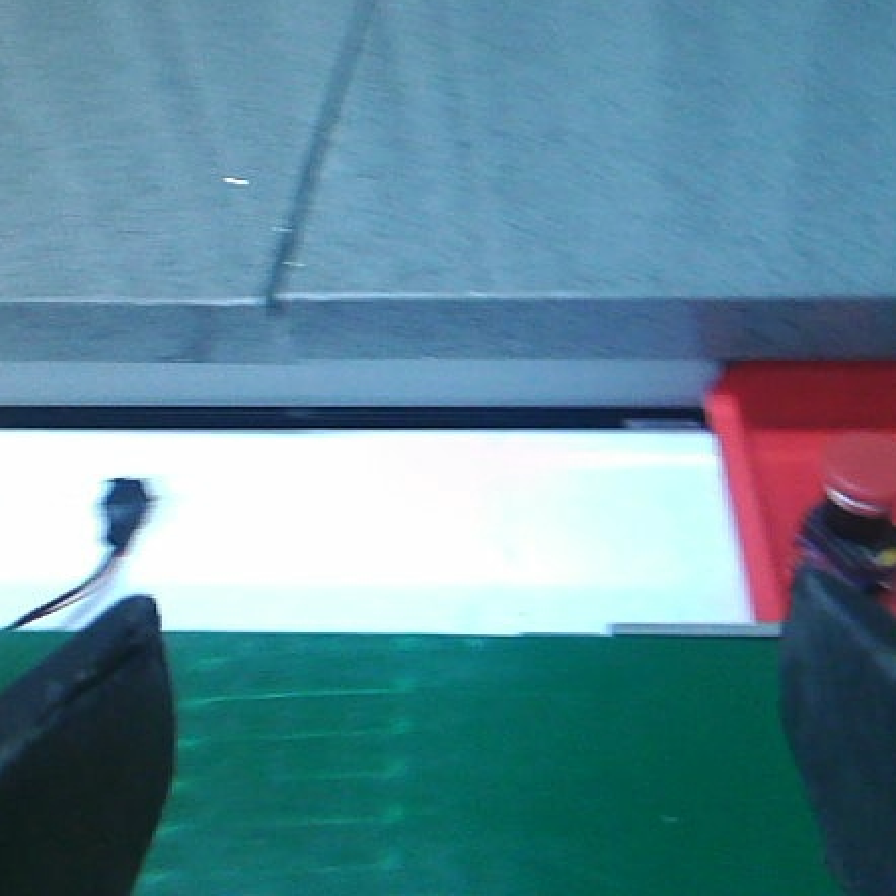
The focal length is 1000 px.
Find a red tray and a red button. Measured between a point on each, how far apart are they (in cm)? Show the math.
Red tray: pixel (775, 410), depth ≈ 51.2 cm
Red button: pixel (868, 469), depth ≈ 39.8 cm
Gap across the image ≈ 2.1 cm
Depth gap = 51.2 - 39.8 = 11.4 cm
Distance = sqrt(gap across the image^2 + depth gap^2) = sqrt(2.1^2 + 11.4^2) = 11.6 cm
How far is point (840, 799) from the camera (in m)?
0.10
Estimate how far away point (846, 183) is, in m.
0.53
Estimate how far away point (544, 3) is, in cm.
72.7
